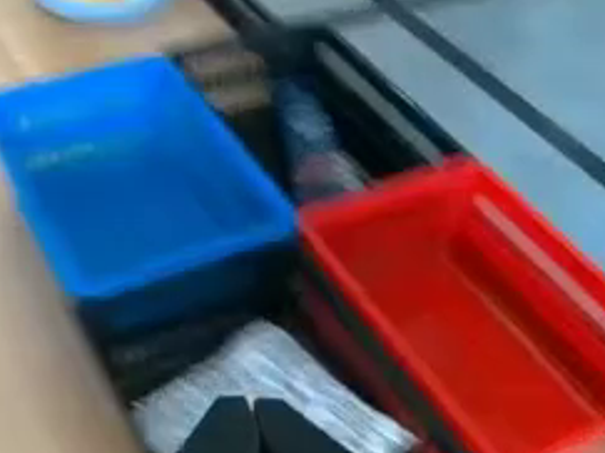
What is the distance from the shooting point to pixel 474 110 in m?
2.077

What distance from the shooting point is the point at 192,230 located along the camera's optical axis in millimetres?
445

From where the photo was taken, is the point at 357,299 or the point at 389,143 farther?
the point at 389,143

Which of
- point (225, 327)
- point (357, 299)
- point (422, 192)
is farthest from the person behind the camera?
point (422, 192)

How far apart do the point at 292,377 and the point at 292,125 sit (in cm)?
19.0

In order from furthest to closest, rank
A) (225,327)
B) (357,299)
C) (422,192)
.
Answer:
(422,192) → (225,327) → (357,299)

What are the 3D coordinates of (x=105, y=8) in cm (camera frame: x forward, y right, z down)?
(58.1, -14.2, -15.6)

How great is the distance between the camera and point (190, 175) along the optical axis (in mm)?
460

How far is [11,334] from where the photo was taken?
37.9 cm

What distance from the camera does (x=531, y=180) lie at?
190.2 cm

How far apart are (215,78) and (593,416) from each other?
0.929 feet

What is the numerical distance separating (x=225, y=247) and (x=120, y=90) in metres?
0.144

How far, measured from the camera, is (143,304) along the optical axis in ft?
1.165

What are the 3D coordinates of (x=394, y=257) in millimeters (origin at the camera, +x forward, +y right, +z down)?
(443, 47, 17)

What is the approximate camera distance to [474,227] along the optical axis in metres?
0.443

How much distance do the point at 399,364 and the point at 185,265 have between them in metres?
0.101

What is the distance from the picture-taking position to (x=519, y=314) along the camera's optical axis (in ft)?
1.408

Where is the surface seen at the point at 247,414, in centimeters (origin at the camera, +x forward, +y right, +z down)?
(9.7, -0.7, 2.3)

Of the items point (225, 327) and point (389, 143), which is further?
point (389, 143)

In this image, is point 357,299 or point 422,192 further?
point 422,192

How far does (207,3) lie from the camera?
629mm

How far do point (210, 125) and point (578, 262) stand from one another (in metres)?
0.192

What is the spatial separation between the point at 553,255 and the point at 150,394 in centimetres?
20.4
